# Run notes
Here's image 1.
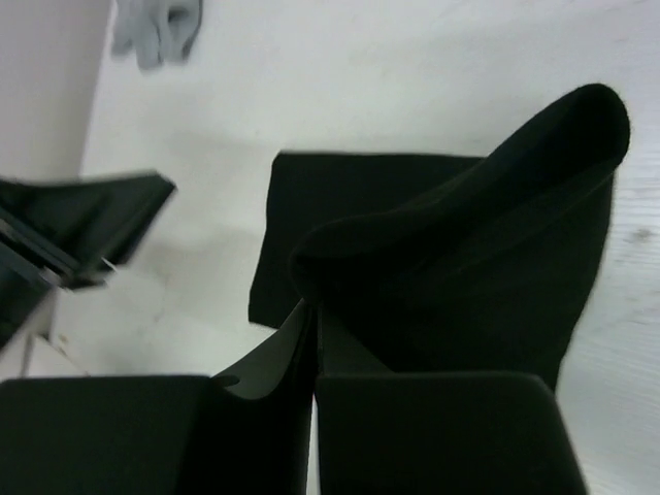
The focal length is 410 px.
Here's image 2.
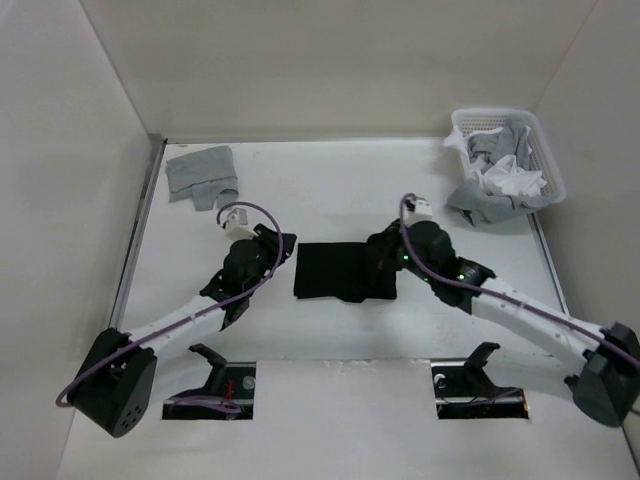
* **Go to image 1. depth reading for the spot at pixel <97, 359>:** 55 cm
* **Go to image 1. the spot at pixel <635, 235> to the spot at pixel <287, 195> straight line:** 26 cm
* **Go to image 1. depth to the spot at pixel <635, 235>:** 23 cm
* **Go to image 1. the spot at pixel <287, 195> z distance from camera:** 37 cm
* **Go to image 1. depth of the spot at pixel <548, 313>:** 24 cm
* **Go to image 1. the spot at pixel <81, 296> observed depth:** 59 cm
